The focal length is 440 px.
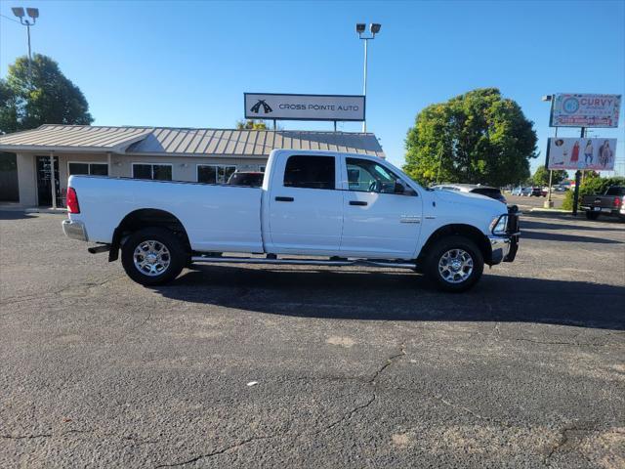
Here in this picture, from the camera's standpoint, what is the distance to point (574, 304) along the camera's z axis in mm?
6281

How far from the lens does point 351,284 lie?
23.5 feet

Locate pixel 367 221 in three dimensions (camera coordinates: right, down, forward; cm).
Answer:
(83, -20, 657)

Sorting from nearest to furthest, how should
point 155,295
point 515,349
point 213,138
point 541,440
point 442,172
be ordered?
1. point 541,440
2. point 515,349
3. point 155,295
4. point 213,138
5. point 442,172

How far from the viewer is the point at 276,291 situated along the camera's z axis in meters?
6.61

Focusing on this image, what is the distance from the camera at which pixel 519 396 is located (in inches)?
138

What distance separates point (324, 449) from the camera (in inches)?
109

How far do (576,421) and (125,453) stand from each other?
309 centimetres

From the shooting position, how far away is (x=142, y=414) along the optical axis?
10.3 ft

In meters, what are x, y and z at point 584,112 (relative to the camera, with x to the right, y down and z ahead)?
(16.89, -7.55, 27.30)

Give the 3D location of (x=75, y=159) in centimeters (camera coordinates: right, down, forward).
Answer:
(-1208, -381, 2242)

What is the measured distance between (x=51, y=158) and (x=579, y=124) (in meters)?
30.0

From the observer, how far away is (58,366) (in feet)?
12.7

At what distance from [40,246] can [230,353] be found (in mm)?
8381

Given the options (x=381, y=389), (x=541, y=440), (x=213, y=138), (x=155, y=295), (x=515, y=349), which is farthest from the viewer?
(x=213, y=138)

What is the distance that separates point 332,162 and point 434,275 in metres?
2.30

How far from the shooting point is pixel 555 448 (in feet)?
9.32

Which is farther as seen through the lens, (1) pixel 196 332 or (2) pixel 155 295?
(2) pixel 155 295

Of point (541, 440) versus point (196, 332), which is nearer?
point (541, 440)

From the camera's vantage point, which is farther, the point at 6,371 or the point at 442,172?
the point at 442,172

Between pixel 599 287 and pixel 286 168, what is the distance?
220 inches

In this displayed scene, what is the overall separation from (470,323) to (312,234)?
256 cm

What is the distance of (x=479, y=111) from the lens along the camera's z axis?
1324 inches
